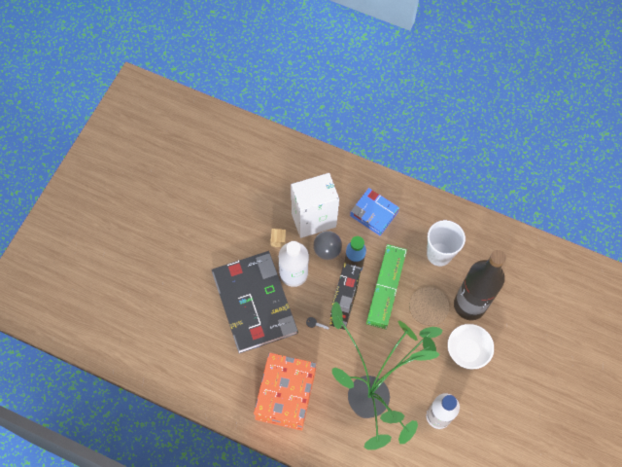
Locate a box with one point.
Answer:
[285, 391]

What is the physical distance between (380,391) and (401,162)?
1407mm

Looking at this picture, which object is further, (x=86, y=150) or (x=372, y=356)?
(x=86, y=150)

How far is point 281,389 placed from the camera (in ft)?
5.921

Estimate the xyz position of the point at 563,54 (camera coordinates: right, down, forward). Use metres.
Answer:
(0.955, -0.675, 3.258)

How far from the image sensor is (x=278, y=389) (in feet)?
5.921

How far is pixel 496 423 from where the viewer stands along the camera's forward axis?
1860 mm

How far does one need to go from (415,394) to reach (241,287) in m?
0.454

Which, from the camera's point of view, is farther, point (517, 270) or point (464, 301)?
point (517, 270)

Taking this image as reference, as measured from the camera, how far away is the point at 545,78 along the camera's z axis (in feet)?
10.553

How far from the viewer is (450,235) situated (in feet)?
6.472

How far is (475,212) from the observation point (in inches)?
80.81

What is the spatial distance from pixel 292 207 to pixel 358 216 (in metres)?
0.156

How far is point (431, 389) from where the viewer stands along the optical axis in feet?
6.190

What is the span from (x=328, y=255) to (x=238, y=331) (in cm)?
26.6

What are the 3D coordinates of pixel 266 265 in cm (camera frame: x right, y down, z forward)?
(-10.1, 7.2, 197.1)

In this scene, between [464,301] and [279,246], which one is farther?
[279,246]

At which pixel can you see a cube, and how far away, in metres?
[278, 237], 1.986 metres

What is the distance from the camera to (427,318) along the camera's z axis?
1.945m
